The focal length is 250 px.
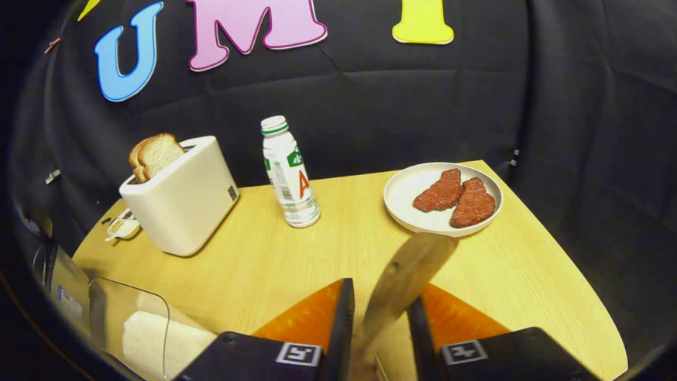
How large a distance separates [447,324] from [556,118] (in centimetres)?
75.9

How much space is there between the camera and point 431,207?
383mm

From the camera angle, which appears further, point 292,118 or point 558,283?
point 292,118

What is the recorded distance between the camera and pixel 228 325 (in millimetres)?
257

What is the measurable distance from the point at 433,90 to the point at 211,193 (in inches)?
23.20

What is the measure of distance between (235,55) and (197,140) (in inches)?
10.16

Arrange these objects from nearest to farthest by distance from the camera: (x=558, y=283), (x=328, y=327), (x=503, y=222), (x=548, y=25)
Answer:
1. (x=328, y=327)
2. (x=558, y=283)
3. (x=503, y=222)
4. (x=548, y=25)

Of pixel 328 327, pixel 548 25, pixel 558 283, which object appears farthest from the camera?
pixel 548 25

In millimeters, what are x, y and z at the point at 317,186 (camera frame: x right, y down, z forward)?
(-46, -10, 550)

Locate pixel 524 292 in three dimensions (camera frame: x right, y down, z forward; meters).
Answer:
(0.209, 0.145, 0.208)

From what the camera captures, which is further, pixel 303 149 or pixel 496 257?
pixel 303 149

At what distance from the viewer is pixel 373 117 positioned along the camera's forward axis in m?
0.596

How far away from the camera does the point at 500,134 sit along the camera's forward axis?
632 mm

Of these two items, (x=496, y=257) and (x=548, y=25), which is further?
(x=548, y=25)

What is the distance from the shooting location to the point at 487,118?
0.602 meters

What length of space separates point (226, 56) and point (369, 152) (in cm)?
47.8

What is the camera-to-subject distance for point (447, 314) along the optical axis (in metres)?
0.093

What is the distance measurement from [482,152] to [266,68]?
67.4cm

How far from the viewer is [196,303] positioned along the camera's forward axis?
0.290m

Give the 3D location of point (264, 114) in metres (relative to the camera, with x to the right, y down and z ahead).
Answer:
(-0.191, -0.210, 0.578)

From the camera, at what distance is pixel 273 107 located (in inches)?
22.40

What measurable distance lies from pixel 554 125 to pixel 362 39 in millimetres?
609

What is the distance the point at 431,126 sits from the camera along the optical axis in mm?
613
